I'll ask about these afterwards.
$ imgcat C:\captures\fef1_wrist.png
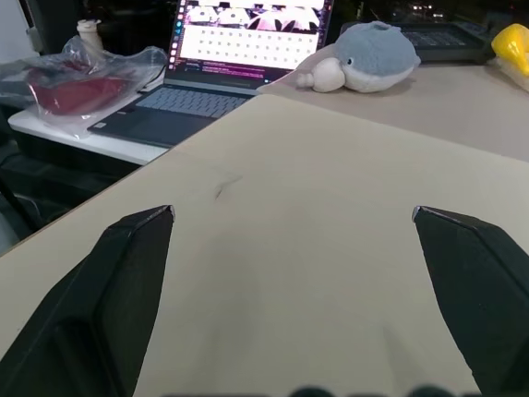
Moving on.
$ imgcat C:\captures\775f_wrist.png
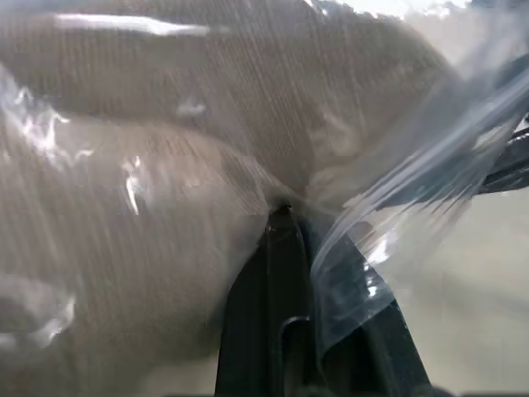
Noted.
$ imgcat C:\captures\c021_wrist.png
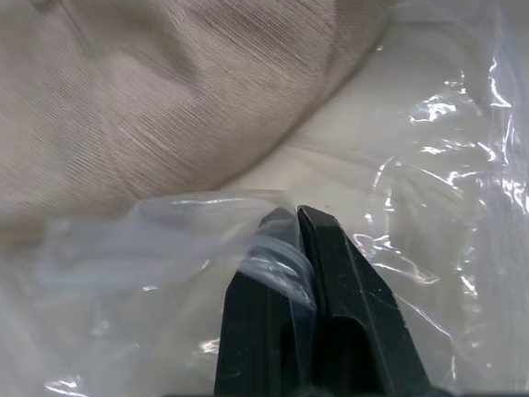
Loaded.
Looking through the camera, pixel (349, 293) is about 0.065 metres away.
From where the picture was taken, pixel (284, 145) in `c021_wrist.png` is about 0.122 metres away.
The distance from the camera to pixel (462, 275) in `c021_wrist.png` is 0.098 metres.
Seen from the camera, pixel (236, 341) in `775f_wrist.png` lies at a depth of 0.062 metres.
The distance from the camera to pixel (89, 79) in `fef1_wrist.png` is 0.589 metres.
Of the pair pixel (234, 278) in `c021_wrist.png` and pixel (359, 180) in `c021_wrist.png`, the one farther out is pixel (359, 180) in `c021_wrist.png`.
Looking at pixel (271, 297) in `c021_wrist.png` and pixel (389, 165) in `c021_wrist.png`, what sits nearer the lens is pixel (271, 297) in `c021_wrist.png`.
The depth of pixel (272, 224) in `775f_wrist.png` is 0.083 metres.
